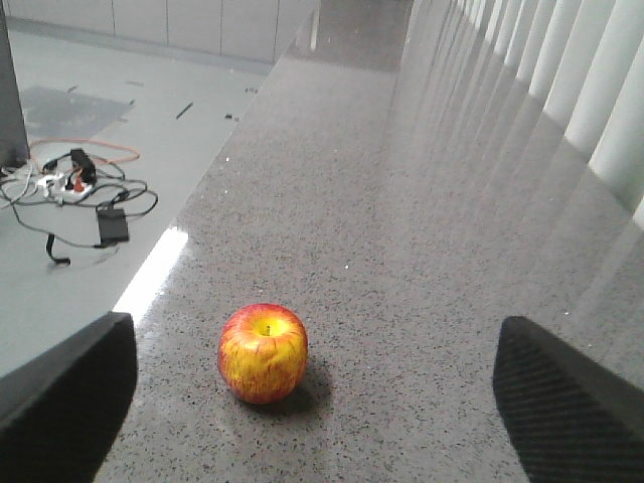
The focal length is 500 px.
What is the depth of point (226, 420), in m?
0.391
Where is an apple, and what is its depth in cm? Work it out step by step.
Pixel: (263, 342)
Edge pixels: (263, 304), (263, 404)
Apparent size = 404 − 304 = 100 px
Physical size ≈ 7.7 cm
Depth = focal length × physical size / apparent size = 500 × 7.7 / 100 = 38.5 cm
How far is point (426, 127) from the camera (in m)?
1.013
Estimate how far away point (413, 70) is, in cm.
135.9
